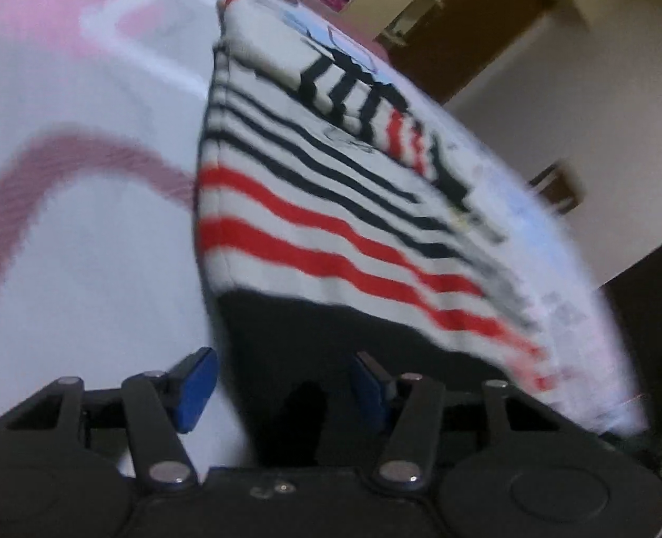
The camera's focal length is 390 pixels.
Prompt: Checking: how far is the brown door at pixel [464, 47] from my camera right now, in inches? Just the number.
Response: 121.2

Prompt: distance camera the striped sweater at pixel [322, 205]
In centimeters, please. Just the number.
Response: 24.9

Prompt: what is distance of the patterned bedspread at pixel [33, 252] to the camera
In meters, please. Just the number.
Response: 0.110

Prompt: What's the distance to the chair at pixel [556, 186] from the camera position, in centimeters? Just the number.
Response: 245.5

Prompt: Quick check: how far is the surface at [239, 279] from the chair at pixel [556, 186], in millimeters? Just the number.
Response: 2904

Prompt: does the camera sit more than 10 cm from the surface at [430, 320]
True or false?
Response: true

